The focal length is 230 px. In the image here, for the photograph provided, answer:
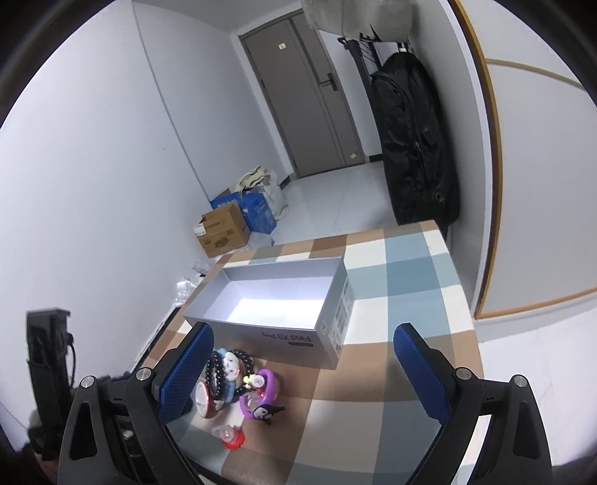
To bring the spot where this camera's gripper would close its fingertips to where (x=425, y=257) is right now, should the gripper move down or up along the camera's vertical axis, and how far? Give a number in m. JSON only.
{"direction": "up", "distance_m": 0.038}

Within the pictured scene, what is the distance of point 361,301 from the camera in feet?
0.860

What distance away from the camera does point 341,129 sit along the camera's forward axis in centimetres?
217.0

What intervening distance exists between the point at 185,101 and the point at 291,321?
1.708 meters

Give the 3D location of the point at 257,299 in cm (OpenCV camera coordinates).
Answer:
(-7.1, 5.8, 33.2)

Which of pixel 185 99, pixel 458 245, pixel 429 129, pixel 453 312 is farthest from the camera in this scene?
pixel 185 99

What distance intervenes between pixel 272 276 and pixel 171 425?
23.3cm

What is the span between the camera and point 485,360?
455mm

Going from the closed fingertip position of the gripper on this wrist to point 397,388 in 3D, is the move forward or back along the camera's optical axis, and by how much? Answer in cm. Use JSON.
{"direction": "forward", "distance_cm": 3.1}

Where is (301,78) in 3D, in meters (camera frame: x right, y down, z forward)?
(-0.038, -1.918, 1.881)

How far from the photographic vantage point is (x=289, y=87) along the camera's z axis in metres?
1.979

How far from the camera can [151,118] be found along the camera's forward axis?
3.076 feet

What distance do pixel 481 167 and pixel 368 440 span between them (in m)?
0.403

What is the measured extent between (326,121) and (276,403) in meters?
2.560

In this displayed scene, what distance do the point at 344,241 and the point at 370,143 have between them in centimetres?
227.5

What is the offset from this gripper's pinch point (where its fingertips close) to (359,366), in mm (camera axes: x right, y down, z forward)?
(49, 63, 65)

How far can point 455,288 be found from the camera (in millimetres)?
217

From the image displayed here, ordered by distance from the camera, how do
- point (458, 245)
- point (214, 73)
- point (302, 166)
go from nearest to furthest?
point (458, 245) → point (214, 73) → point (302, 166)

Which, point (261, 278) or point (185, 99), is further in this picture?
point (185, 99)

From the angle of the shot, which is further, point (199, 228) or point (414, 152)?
point (199, 228)

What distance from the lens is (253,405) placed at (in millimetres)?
190

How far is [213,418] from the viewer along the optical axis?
18.5cm

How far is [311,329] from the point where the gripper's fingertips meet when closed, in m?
0.045

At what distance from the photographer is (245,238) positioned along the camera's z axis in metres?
1.265

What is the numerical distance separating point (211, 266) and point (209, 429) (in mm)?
1149

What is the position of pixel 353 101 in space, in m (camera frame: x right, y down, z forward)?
(0.499, -1.632, 1.939)

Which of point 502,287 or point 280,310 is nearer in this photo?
point 280,310
